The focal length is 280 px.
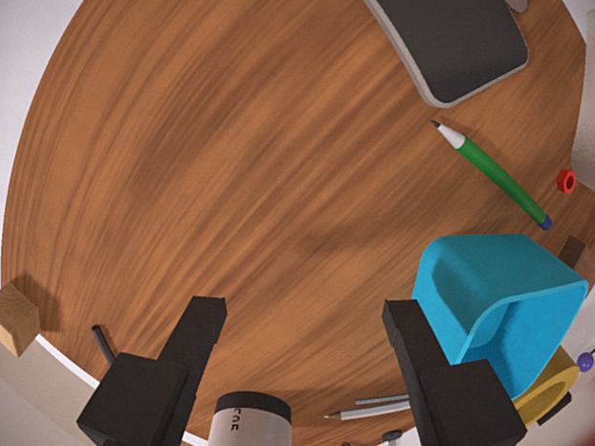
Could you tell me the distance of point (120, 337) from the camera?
6.10 inches

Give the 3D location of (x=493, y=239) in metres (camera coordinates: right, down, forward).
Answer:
(0.102, 0.008, 0.121)

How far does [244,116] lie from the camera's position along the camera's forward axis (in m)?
0.106

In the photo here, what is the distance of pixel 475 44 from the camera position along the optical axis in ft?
0.276

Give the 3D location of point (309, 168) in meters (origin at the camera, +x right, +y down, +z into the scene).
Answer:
(0.005, -0.023, 0.114)

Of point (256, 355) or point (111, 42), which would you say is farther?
point (256, 355)

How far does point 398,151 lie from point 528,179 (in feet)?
0.270

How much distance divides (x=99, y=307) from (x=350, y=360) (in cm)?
16.6

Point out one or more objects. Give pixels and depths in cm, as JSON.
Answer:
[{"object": "pen", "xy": [495, 174], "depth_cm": 10.6}, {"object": "block", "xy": [582, 260], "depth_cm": 11.4}, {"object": "bin", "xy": [488, 282], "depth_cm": 8.7}, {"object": "nut", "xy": [562, 181], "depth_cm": 10.8}, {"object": "pencil", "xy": [370, 410], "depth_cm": 17.6}, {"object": "hex key", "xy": [102, 344], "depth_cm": 15.2}]

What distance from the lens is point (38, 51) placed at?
8.5 cm

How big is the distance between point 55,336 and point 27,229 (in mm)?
104

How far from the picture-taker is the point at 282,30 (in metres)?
0.092

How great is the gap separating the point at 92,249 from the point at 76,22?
124mm

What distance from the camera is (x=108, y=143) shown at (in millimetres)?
108

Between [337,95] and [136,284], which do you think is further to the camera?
[136,284]

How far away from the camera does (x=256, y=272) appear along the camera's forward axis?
0.436 ft

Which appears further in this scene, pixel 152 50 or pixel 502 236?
pixel 502 236

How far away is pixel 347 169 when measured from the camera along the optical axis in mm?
114
